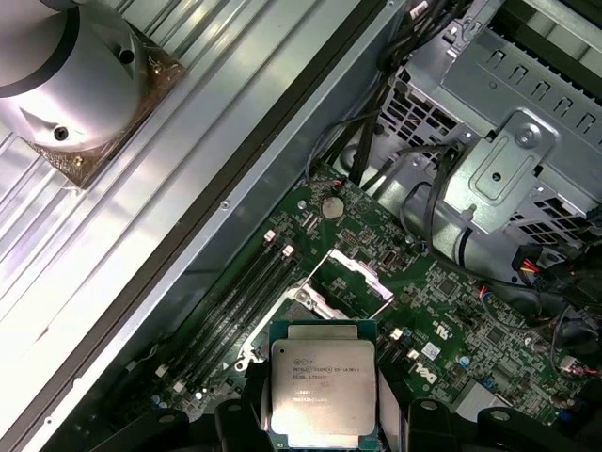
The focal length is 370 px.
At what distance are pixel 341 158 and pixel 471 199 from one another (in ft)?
0.455

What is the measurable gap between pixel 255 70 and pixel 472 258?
0.912 feet

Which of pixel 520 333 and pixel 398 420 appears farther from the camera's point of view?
pixel 520 333

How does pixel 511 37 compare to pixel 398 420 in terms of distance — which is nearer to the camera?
pixel 398 420

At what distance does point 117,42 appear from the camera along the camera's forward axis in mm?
335

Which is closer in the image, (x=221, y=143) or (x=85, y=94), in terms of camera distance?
(x=85, y=94)

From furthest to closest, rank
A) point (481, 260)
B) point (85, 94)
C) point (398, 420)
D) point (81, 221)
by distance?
point (81, 221) → point (481, 260) → point (85, 94) → point (398, 420)

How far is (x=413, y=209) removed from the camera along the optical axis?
347 mm

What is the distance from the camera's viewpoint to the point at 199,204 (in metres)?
0.188

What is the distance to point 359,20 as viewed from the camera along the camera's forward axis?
0.640 ft

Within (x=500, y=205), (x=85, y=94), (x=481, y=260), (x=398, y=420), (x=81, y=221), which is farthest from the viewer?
(x=81, y=221)

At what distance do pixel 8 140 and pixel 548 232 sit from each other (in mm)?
516

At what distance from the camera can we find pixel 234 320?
32.9cm

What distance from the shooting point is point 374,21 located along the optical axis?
19.5 cm

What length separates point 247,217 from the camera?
284 mm

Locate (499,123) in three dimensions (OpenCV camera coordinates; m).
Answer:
(0.138, -0.075, 0.257)

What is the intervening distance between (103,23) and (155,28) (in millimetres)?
71

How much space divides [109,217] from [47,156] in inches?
3.38

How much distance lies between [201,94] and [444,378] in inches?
13.78

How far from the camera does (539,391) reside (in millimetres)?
318

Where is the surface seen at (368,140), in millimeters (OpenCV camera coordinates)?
(63, -84, 346)

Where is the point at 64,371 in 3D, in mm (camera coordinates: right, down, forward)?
(-117, 69, 182)

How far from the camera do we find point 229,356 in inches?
12.91
